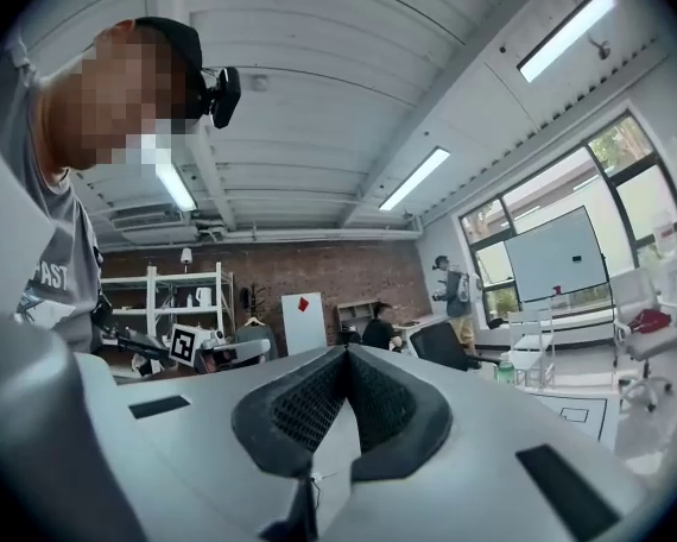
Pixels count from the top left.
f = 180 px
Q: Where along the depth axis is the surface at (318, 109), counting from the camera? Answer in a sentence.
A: In this image, the depth of the surface at (318, 109) is roughly 1.19 meters.
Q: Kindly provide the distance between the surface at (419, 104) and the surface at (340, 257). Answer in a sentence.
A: A string stretched from the surface at (419, 104) to the surface at (340, 257) would measure 2.60 meters.
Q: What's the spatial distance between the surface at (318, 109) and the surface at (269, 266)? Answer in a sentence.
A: From the surface at (318, 109) to the surface at (269, 266) it is 2.36 meters.
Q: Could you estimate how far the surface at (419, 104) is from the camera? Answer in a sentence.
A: By my estimate, the surface at (419, 104) is 1.12 meters from the camera.
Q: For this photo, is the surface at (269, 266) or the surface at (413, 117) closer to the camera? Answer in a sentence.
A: Between the surface at (269, 266) and the surface at (413, 117), the one that comes first in depth is the surface at (413, 117).
